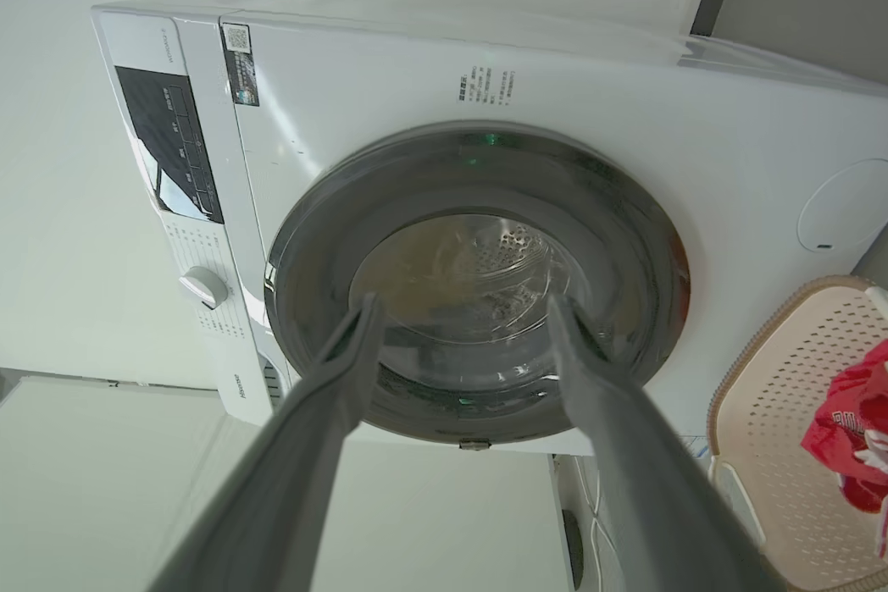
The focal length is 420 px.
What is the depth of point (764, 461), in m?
0.52
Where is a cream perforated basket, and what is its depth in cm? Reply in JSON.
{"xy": [840, 315], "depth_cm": 43.9}
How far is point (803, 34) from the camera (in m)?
0.62
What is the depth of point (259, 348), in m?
0.59
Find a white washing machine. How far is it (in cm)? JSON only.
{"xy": [467, 158], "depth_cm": 36.7}
